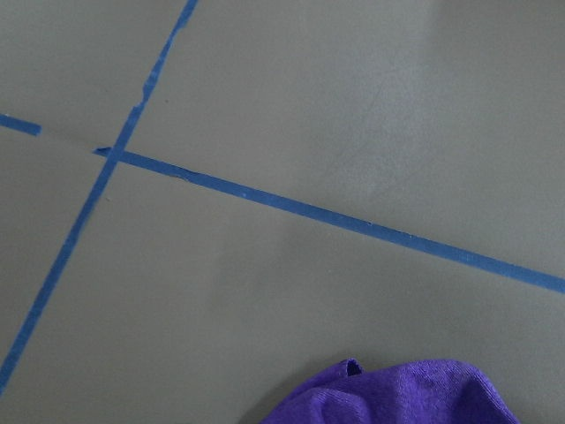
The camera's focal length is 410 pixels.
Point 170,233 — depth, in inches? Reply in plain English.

In camera coordinates, point 170,233 has a depth of 12.1in.

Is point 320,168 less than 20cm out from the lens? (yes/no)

no

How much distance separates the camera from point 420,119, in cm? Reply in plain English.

The distance from the camera to point 420,119 is 32.4cm.

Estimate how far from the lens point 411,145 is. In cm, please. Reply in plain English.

In camera coordinates, point 411,145 has a depth of 31.8cm.

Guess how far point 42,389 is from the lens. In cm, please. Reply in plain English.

The distance between the lens and point 42,389 is 27.7cm.

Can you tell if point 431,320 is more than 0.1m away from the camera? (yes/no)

yes

